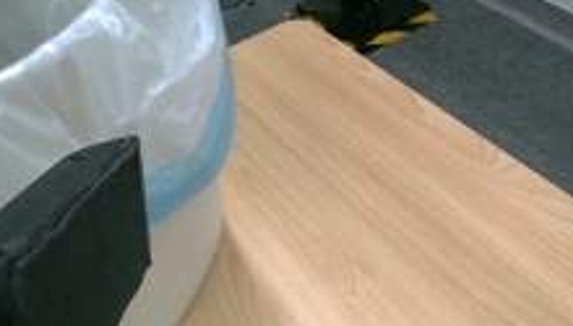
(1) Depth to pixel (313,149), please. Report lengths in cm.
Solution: 50.1 cm
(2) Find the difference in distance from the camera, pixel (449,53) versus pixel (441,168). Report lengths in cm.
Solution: 105.6 cm
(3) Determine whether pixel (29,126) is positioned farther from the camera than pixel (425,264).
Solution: no
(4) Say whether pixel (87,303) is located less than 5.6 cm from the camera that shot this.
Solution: no
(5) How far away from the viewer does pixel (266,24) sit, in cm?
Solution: 169.2 cm
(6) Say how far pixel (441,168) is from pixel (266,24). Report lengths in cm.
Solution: 130.5 cm
